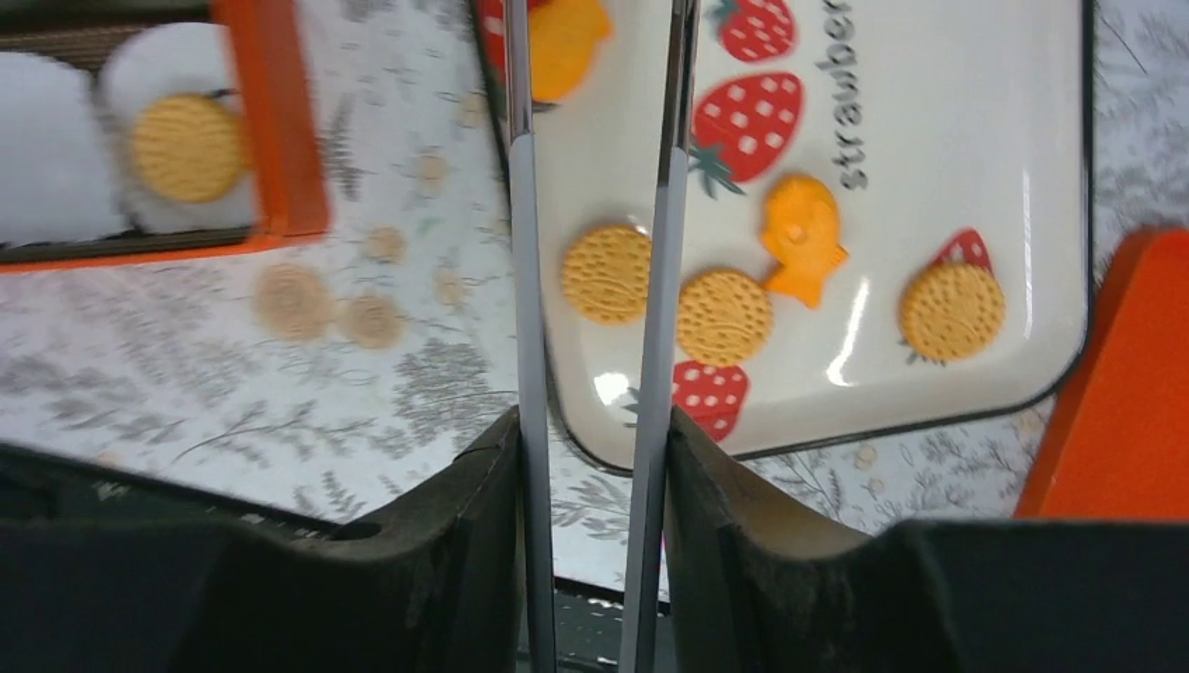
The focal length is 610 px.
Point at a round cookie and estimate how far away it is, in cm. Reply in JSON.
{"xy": [724, 307], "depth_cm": 29.0}
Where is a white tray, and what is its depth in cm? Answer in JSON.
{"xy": [968, 66], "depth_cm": 27.5}
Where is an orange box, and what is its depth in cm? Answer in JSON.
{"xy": [278, 199], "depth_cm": 24.9}
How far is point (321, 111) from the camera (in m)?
0.282
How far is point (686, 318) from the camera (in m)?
0.291
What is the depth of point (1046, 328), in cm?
29.7
